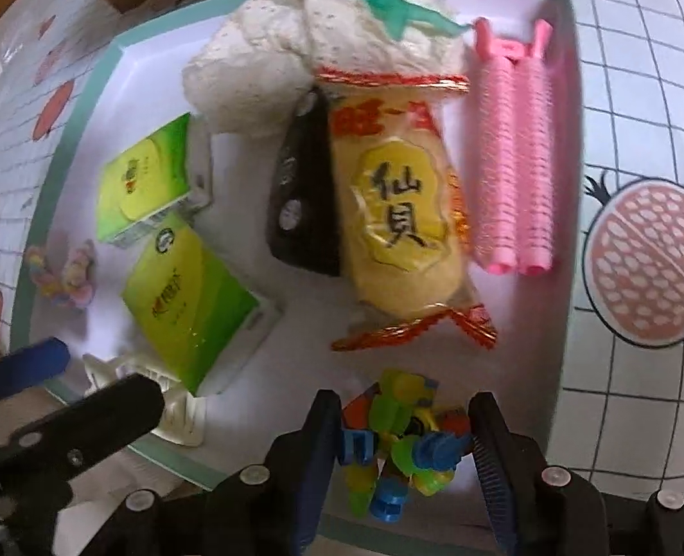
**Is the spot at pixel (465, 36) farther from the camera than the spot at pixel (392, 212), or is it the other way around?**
The spot at pixel (465, 36)

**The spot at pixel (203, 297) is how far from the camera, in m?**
0.144 metres

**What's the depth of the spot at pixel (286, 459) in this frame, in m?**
0.083 metres

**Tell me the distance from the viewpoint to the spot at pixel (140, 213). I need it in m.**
0.169 metres

